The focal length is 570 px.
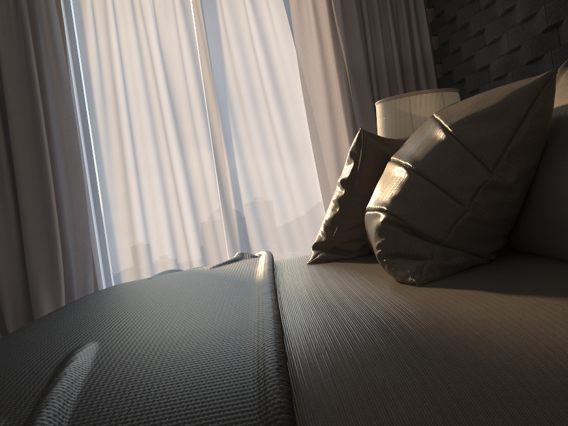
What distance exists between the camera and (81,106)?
3.66m

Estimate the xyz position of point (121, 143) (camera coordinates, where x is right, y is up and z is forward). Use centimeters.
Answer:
(-101, 44, 372)

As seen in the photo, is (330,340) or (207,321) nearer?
(330,340)

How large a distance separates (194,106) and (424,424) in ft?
11.3

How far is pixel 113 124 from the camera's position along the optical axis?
3666 millimetres

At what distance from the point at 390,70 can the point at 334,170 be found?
33.6 inches

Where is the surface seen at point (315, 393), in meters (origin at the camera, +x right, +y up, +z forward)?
(0.04, -0.22, 0.71)

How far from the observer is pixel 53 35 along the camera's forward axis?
11.8 feet

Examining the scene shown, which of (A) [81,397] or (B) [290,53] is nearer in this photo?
(A) [81,397]

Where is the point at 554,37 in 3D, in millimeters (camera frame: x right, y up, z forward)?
(1183, 769, 2390)

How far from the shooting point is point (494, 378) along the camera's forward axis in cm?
68

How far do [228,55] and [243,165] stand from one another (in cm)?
73

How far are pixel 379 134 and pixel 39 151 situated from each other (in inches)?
79.1

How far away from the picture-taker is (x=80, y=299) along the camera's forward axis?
5.76ft

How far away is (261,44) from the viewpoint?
3.91 meters

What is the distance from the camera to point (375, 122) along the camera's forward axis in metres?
3.93

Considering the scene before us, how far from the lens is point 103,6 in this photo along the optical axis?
3666 mm

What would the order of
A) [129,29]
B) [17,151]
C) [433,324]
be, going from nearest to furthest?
1. [433,324]
2. [17,151]
3. [129,29]

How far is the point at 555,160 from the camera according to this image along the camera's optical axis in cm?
113

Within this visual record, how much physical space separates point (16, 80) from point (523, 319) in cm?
346

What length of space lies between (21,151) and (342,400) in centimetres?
327

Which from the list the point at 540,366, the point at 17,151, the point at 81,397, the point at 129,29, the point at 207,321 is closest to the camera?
the point at 540,366

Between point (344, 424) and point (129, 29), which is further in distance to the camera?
point (129, 29)
